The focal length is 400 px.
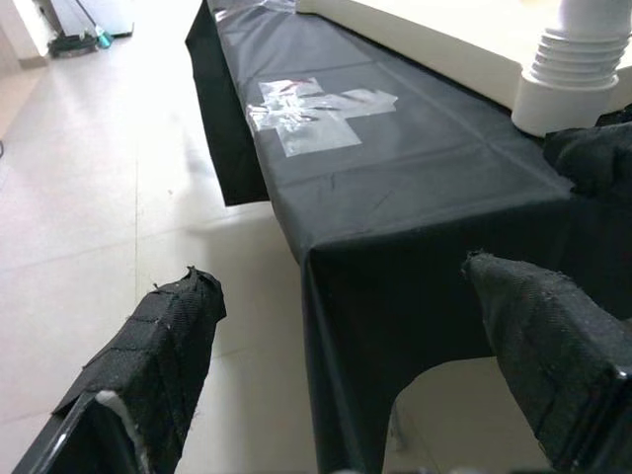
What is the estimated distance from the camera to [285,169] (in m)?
0.257

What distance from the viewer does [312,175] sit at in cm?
24.7

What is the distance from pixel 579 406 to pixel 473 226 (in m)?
0.153

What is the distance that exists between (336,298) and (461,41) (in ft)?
0.897

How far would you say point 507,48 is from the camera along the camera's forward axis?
31.5cm

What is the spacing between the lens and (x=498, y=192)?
0.226 metres

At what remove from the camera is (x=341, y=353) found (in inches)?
7.97

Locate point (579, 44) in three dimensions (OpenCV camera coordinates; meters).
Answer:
(0.154, -0.111, 0.234)

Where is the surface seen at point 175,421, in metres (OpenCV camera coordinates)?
(-0.027, 0.035, 0.076)

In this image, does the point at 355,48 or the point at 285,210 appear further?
the point at 355,48

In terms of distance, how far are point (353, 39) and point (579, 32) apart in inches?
11.64

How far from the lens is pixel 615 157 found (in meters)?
0.205

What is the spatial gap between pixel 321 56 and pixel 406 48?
90 mm

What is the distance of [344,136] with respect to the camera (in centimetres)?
28.6

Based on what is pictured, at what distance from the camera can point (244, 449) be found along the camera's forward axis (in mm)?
772

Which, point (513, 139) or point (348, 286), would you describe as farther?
point (513, 139)

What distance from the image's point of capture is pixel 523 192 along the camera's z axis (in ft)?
0.736

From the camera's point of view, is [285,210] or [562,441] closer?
[562,441]

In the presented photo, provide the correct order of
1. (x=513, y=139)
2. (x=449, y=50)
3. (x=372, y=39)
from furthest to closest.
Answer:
(x=372, y=39) > (x=449, y=50) > (x=513, y=139)

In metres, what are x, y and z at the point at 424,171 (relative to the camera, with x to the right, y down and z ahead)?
(0.066, -0.039, 0.246)

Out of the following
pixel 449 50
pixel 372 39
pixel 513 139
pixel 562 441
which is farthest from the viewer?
pixel 372 39

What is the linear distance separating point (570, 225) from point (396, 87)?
0.201 m

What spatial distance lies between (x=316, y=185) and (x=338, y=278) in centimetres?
6.4
